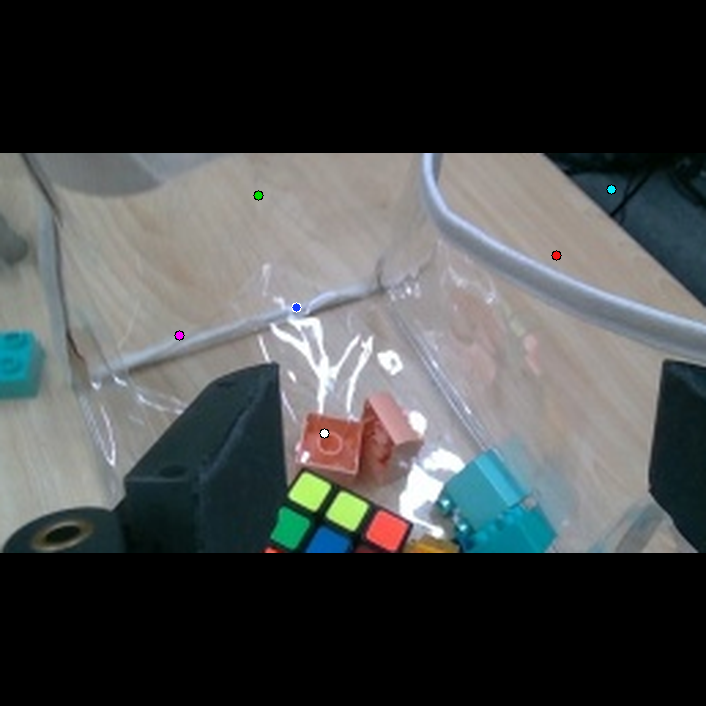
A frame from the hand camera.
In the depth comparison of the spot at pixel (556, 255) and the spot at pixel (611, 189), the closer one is the spot at pixel (556, 255).
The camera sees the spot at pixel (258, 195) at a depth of forty-six centimetres.
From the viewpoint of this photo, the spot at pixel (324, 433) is thirty-one centimetres away.
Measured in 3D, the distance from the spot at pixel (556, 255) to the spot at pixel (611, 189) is one hundred thirty-one centimetres.
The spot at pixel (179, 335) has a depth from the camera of thirty-seven centimetres.
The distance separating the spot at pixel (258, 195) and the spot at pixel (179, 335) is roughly fourteen centimetres.
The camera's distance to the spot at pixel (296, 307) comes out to thirty-nine centimetres.
